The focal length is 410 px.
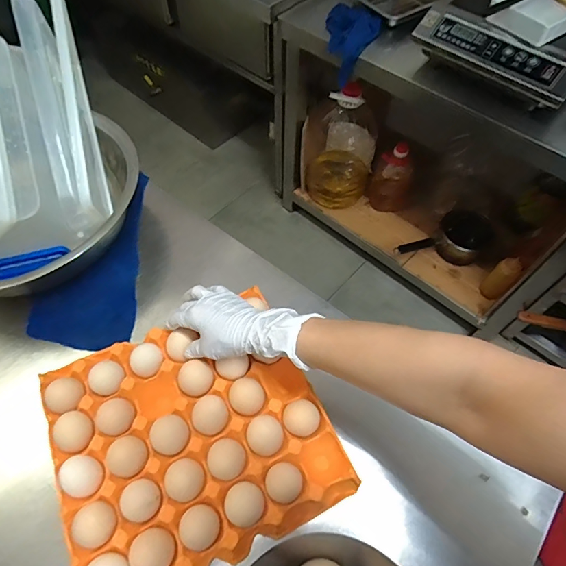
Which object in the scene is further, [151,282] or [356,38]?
[356,38]

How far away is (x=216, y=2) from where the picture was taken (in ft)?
3.839

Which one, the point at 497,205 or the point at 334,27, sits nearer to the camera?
the point at 334,27

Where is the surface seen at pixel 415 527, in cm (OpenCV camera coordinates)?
(14.9, 27.4, 45.9)

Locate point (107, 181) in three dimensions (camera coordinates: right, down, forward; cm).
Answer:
(-28.2, -16.3, 65.5)

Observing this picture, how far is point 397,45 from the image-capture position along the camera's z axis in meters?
1.021

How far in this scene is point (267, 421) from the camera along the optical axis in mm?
466

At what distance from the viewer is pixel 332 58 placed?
3.381 ft

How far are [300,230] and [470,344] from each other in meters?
1.391

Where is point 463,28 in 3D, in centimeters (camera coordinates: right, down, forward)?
(37.8, -53.3, 85.6)

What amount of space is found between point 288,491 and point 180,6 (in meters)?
1.462

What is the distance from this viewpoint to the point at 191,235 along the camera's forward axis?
656mm

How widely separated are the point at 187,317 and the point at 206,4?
114.7 centimetres

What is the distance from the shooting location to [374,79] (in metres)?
0.996

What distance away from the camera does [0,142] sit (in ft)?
1.573

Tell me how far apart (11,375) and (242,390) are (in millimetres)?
321

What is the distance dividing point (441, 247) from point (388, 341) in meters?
1.103

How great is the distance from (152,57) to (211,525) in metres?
1.822

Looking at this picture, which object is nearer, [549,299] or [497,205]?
[549,299]

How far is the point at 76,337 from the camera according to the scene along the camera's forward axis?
56.6 centimetres

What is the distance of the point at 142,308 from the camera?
59.0 cm

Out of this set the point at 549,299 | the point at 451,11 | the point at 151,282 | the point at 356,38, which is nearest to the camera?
the point at 151,282

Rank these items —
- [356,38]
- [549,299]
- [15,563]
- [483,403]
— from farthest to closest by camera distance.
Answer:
[549,299]
[356,38]
[15,563]
[483,403]
